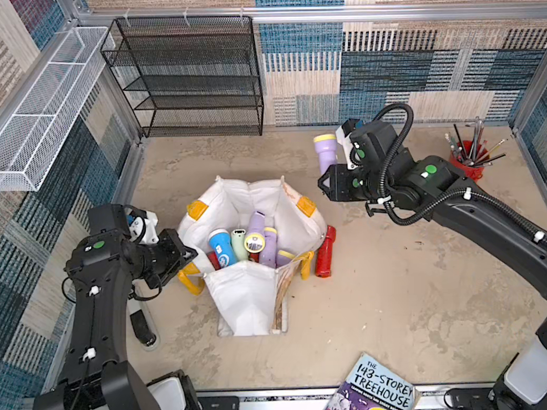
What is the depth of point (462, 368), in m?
0.810
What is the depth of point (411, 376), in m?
0.799
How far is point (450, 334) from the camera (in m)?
0.850
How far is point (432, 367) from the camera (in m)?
0.807
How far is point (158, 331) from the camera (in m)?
0.853
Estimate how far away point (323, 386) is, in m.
0.803
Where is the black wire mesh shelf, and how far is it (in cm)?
(178, 82), 113.2 cm
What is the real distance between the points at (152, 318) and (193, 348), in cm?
11.7
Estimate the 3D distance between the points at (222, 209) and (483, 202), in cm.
54.6
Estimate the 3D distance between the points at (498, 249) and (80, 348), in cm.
50.0
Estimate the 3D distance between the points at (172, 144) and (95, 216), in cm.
58.3
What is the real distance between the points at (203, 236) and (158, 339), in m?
0.234
